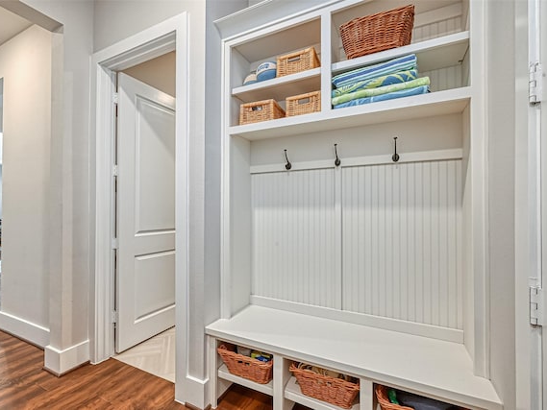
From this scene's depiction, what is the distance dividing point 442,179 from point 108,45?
2251mm

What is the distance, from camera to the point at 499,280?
3.47ft

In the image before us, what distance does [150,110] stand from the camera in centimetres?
238

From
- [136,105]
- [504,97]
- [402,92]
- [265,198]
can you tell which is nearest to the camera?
[504,97]

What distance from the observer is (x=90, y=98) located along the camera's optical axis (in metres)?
1.98

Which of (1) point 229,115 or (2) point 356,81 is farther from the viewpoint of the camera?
(1) point 229,115

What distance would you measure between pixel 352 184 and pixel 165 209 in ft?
5.40

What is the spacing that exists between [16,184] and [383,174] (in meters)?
2.97

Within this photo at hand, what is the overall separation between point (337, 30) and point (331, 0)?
0.57 ft

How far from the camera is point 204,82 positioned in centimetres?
158

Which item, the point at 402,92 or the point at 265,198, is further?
the point at 265,198

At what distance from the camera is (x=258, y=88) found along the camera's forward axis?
1.66 meters

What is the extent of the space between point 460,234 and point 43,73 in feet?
10.2

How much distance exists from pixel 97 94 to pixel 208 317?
5.57 ft

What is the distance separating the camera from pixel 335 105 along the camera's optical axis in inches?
57.2

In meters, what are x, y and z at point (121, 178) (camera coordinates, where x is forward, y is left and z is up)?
(2.10, 1.13, 0.20)

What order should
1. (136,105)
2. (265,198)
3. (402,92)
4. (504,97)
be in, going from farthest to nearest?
(136,105), (265,198), (402,92), (504,97)

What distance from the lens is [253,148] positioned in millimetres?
1921

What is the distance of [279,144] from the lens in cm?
184

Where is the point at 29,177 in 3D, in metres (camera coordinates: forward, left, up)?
(2.35, 2.05, 0.23)

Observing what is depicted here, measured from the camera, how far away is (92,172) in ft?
6.49

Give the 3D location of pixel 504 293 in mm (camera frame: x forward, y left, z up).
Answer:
(1023, -800, -308)

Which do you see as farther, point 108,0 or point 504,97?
point 108,0
